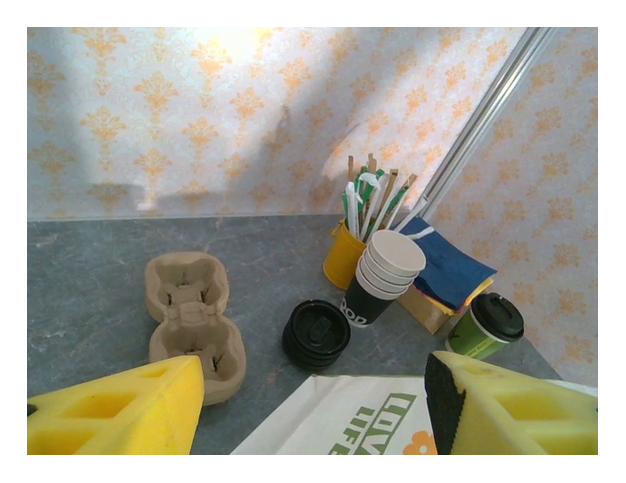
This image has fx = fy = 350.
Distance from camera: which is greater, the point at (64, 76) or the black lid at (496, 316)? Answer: black lid at (496, 316)
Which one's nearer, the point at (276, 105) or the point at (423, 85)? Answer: point at (276, 105)
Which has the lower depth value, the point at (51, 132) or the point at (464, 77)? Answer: point at (51, 132)
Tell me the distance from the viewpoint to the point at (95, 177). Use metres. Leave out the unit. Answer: 0.571
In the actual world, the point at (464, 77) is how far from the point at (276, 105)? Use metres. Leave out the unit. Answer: 0.428
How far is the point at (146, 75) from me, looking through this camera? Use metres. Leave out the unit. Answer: 0.501
